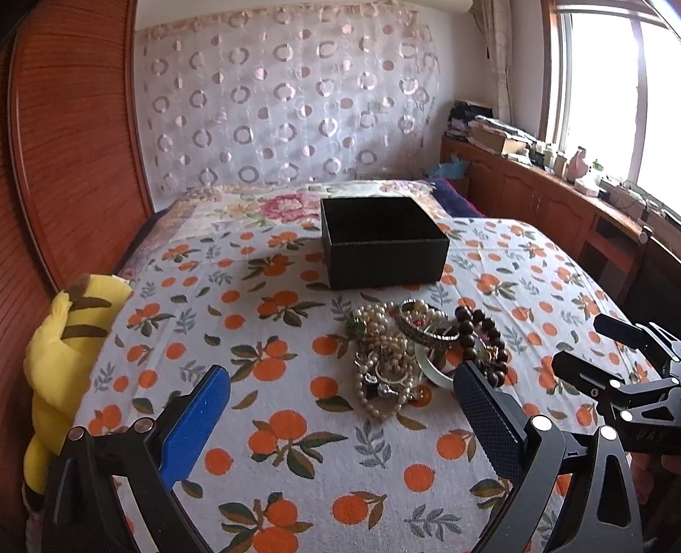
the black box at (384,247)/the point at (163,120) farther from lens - The point at (163,120).
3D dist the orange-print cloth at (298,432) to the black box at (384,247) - 0.181m.
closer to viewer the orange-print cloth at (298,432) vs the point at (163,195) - The orange-print cloth at (298,432).
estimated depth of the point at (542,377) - 0.194m.
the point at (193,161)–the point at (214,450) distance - 2.189m.
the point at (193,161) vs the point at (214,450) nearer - The point at (214,450).
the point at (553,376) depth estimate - 0.193m.
